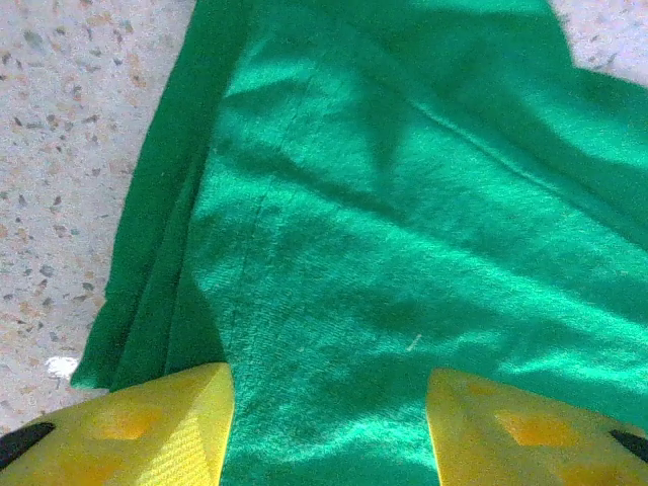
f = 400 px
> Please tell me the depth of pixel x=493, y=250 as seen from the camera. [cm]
10.5 centimeters.
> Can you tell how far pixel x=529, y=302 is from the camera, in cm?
11.1 centimeters.
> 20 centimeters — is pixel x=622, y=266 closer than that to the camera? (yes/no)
Yes.
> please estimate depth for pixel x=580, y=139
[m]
0.106 meters.
